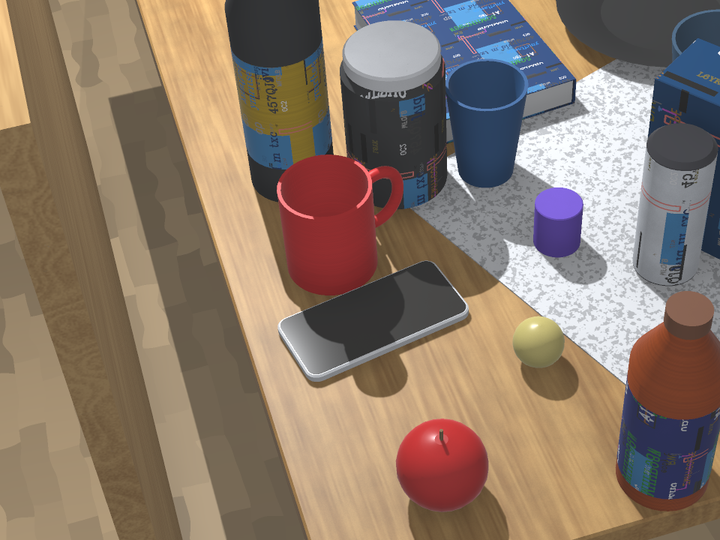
The can at x=673, y=203 lies at roughly one hundred four centimetres from the camera.
Measured point to point, the spot at pixel x=74, y=517 and the cup at x=486, y=128 are ninety centimetres apart.
From the lens, the cylinder at x=557, y=222 is about one hundred eleven centimetres away.
Taking depth into account, the can at x=673, y=203 and the cylinder at x=557, y=222 are eleven centimetres apart.
Ranking the spot at pixel x=222, y=508 and the spot at pixel x=667, y=258 by depth, the farther comes out as the spot at pixel x=222, y=508.
